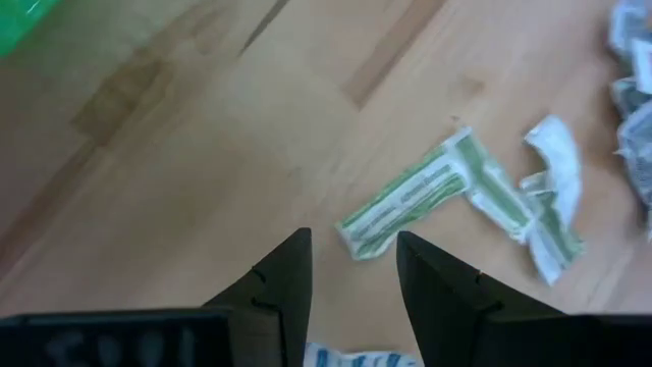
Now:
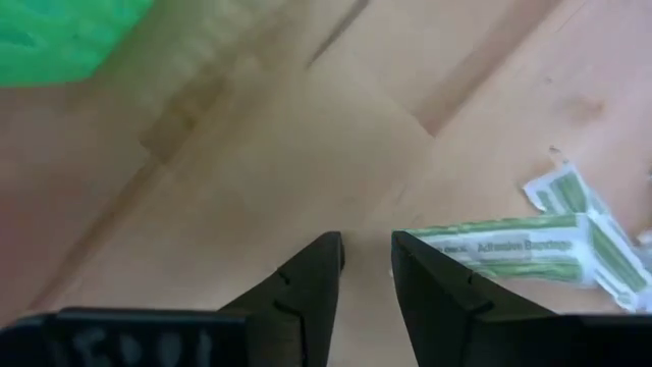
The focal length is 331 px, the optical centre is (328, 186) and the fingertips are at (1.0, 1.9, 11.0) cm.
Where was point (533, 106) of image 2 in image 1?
[434, 83]
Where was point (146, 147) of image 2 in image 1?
[80, 130]
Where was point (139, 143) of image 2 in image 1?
[72, 126]
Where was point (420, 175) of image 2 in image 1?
[352, 144]
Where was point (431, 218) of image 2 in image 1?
[362, 182]
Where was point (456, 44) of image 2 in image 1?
[366, 31]
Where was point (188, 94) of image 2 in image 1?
[124, 76]
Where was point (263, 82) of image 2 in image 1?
[200, 65]
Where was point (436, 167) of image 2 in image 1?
[364, 136]
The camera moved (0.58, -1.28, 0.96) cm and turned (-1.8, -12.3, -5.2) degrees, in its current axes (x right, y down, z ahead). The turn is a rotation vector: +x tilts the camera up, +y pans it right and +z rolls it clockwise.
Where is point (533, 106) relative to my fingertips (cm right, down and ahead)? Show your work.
In image 1: (434, 83)
Lens distortion: small
Corrected for the turn = (434, 83) rotated by (1.8, 12.3, 5.2) degrees = (532, 75)
Shift in y = 75 - 106 = -31 px
Pixels from centre = 75 - 186 = -111 px
Depth = (focal length * move down - pixels from centre * move ahead) / shift = (331 * (-1.28) - (-111) * 0.96) / (-31) = (-423.68 - (-106.56)) / (-31) = -317.12 / (-31) = 10.2 cm
Right of the camera = (x - centre x) * depth / focal length = (533 - 328) * 10.2 / 331 = 6.3 cm
Down from the camera = (y - centre y) * depth / focal length = (106 - 186) * 10.2 / 331 = -2.5 cm
From the fingertips = (right, down, depth) - fingertips = (6.3, -2.5, 10.2) - (1.0, 1.9, 11.0) = (5.3, -4.4, -0.8) cm
Between the fingers? no
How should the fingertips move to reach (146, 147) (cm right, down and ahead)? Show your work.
In image 1: (80, 130)
Lens distortion: small
Corrected for the turn = (80, 130) rotated by (1.8, 12.3, 5.2) degrees = (181, 110)
Shift in y = 110 - 147 = -37 px
Pixels from centre = 110 - 186 = -76 px
Depth = (focal length * move down - pixels from centre * move ahead) / shift = (331 * (-1.28) - (-76) * 0.96) / (-37) = (-423.68 - (-72.96)) / (-37) = -350.72 / (-37) = 9.5 cm
Right of the camera = (x - centre x) * depth / focal length = (146 - 328) * 9.5 / 331 = -5.2 cm
Down from the camera = (y - centre y) * depth / focal length = (147 - 186) * 9.5 / 331 = -1.1 cm
From the fingertips = (right, down, depth) - fingertips = (-5.2, -1.1, 9.5) - (1.0, 1.9, 11.0) = (-6.2, -3.0, -1.5) cm
Between the fingers? no
